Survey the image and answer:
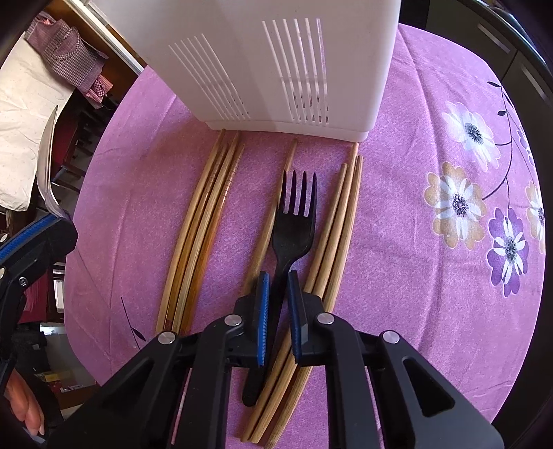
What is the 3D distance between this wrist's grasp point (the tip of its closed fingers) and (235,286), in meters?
0.028

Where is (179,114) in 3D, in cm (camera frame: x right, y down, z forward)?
(-10.1, -12.1, 18.8)

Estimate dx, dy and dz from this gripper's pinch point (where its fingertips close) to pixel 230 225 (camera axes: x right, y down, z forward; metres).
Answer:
(-0.032, -0.038, 0.018)

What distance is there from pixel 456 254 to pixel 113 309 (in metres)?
0.303

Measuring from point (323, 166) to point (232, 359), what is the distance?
5.00 inches

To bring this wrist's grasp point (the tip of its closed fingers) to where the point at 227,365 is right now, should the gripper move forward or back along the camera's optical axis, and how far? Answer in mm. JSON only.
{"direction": "back", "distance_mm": 68}

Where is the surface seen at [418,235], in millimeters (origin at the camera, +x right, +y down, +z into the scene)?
(94, 5, 116)

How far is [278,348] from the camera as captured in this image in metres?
0.122

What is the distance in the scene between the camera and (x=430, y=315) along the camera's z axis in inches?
4.09

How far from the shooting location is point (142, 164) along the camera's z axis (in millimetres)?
186

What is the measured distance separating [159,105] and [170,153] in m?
0.094

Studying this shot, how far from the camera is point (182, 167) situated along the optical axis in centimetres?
16.9

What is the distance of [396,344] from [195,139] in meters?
0.205

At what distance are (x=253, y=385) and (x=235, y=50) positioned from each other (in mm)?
198

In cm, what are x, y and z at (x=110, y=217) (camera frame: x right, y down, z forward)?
(-18.2, -1.2, 18.4)

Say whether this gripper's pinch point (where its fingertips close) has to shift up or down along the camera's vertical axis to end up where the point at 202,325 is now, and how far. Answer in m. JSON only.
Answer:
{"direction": "down", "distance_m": 0.034}

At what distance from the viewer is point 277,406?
11.1 cm

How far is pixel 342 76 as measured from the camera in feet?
0.261

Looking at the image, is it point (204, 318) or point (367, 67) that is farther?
point (204, 318)

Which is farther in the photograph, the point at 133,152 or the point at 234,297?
the point at 133,152

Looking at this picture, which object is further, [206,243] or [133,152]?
[133,152]

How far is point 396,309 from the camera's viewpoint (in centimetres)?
11.1

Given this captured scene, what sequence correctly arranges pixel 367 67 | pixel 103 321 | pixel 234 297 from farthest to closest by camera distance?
pixel 103 321
pixel 234 297
pixel 367 67

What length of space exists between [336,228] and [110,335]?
0.249m

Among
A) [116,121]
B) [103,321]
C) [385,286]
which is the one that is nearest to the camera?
[385,286]

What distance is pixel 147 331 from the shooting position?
147mm

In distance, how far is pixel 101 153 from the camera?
221 millimetres
